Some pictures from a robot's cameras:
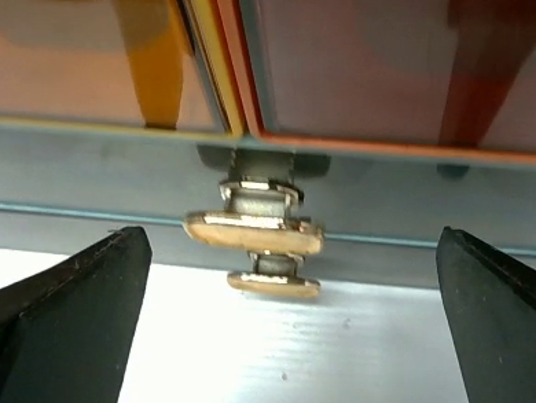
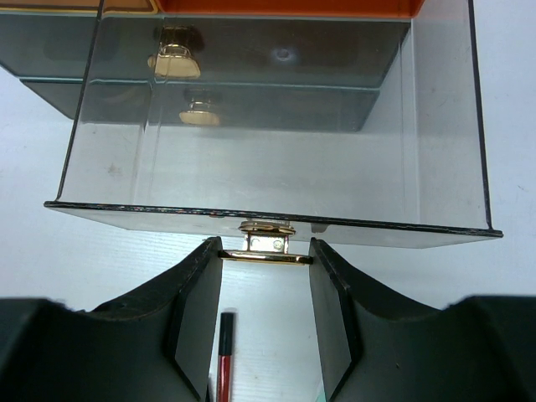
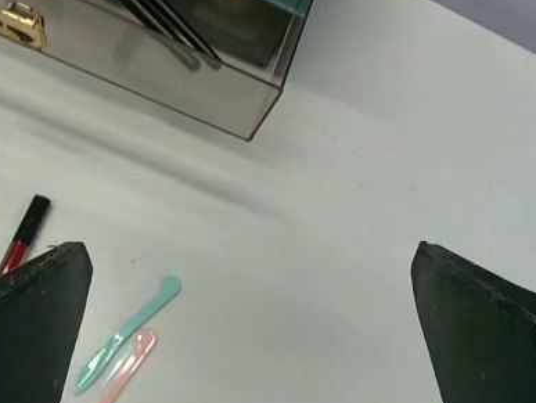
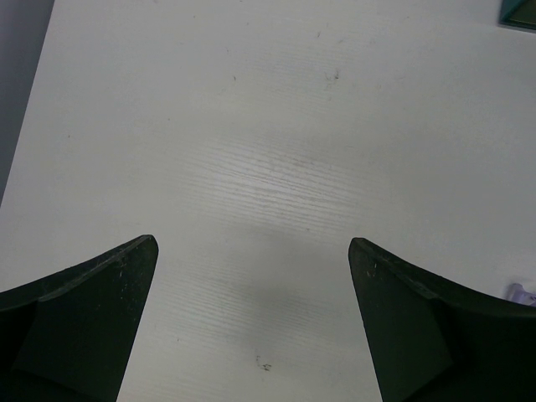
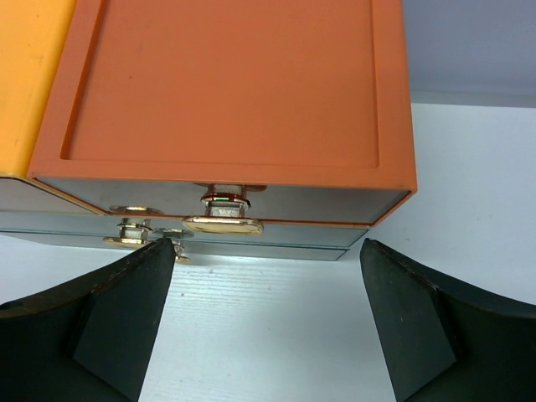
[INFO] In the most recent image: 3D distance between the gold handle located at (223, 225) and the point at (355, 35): 0.11 metres.
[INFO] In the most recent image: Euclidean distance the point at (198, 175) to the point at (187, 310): 0.25 metres.
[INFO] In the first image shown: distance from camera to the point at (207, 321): 0.27 metres.
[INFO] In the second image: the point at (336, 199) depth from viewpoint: 0.35 metres.
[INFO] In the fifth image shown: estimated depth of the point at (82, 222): 0.23 metres.
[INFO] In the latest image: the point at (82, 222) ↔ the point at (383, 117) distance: 0.21 metres.
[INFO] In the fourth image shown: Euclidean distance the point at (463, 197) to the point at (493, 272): 0.07 metres.
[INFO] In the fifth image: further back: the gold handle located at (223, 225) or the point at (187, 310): The point at (187, 310).
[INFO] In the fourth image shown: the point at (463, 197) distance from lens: 0.29 metres.
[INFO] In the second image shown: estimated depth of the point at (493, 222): 0.33 metres.
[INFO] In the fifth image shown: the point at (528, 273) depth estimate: 0.33 metres.
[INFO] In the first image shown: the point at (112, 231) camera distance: 0.22 metres.
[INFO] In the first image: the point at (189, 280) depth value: 0.27 metres.
